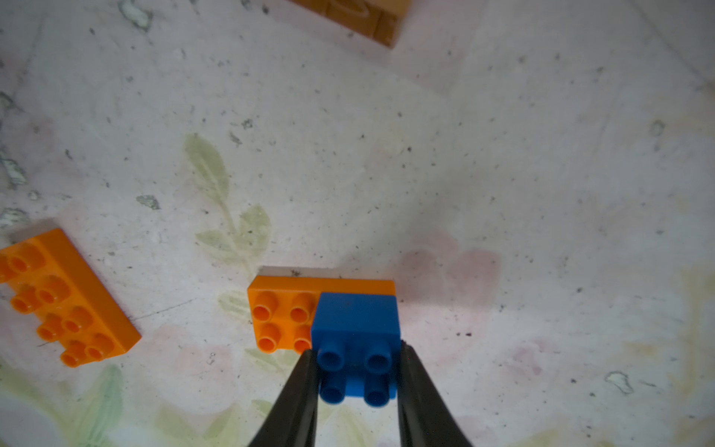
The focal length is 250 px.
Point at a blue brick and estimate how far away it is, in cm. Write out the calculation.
Position in the image: (356, 323)
Endpoints: (312, 347), (399, 351)
Size in pixels = √((399 - 312)² + (351 - 347)²) = 87 px
True size ≈ 3.0 cm
Depth = focal length × true size / size in pixels = 250 × 3.0 / 87 = 8.6 cm
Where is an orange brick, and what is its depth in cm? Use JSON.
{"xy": [78, 291], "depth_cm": 11.4}
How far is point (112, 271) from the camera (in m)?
0.121
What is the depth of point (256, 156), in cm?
9.7
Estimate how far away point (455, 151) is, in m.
0.092
